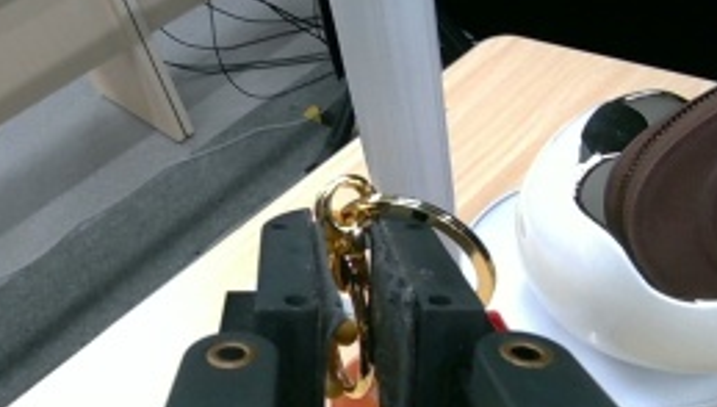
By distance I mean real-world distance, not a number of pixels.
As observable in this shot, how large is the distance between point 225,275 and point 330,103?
133.3 centimetres

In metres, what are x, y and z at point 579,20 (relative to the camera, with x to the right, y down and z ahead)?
(0.380, -0.316, 1.093)

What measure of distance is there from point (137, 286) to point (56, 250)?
0.294 meters

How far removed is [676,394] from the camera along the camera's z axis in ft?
0.965

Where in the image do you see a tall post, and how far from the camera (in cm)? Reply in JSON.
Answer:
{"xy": [391, 62], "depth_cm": 12.2}

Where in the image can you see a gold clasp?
[341,247]

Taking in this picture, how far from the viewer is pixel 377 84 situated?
12.7cm

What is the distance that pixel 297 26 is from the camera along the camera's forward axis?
1.953m

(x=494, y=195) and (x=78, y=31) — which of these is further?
(x=78, y=31)

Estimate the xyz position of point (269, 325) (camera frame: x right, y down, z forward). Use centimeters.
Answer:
(-1.2, 1.6, 7.6)

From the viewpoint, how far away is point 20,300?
1.315 metres

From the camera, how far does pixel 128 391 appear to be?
363 millimetres

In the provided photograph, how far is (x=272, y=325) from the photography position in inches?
3.01

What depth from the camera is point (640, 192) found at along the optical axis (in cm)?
24.3

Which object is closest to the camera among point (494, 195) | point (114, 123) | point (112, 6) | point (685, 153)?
point (685, 153)

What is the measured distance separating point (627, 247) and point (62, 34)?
4.532 ft

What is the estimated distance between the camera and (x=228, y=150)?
5.270 feet

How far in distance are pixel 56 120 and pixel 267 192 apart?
91.3 centimetres

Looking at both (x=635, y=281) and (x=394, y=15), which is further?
(x=635, y=281)

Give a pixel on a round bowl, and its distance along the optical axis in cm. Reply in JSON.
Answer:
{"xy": [621, 258], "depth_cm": 24.9}
